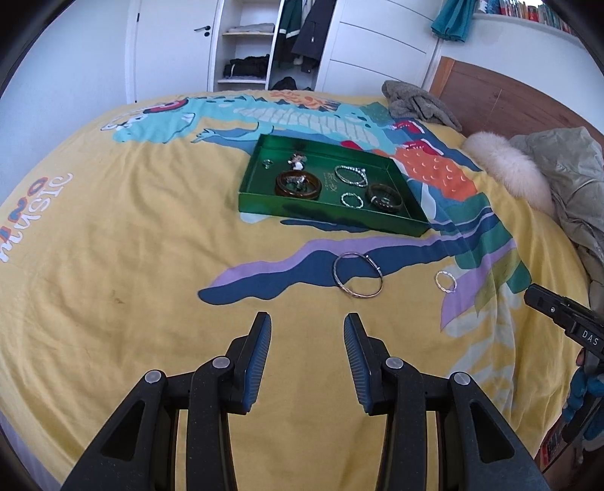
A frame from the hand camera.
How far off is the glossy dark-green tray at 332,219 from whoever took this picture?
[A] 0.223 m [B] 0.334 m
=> B
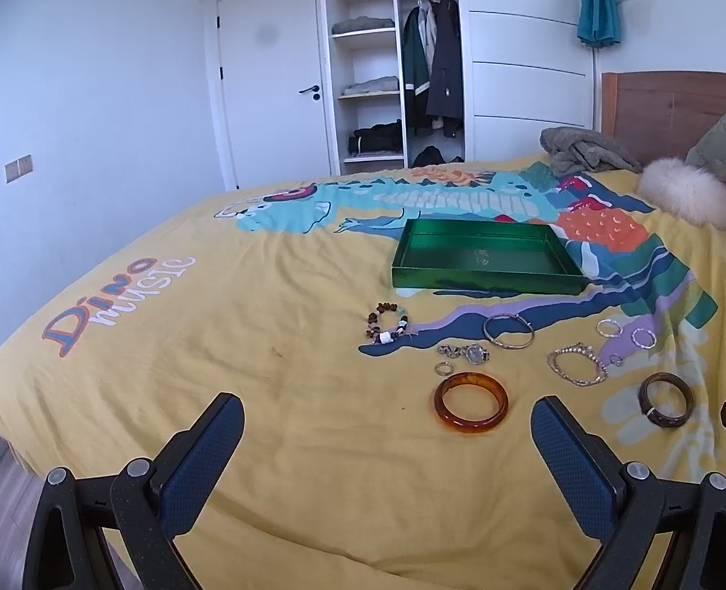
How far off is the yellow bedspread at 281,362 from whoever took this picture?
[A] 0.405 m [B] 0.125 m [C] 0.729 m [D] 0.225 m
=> A
